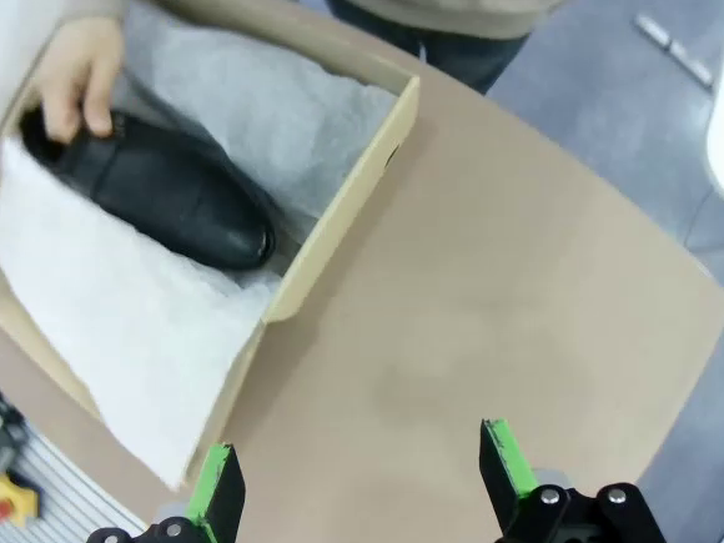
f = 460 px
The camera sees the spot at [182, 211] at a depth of 12.2 in.
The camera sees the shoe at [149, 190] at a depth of 12.1 in.
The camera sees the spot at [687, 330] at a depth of 14.0 in.
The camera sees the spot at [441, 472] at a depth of 15.8 in.
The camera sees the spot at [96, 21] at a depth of 11.1 in.
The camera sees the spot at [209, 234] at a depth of 12.2 in.
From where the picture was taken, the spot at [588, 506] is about 3.4 in away.
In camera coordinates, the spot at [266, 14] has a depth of 12.5 in.
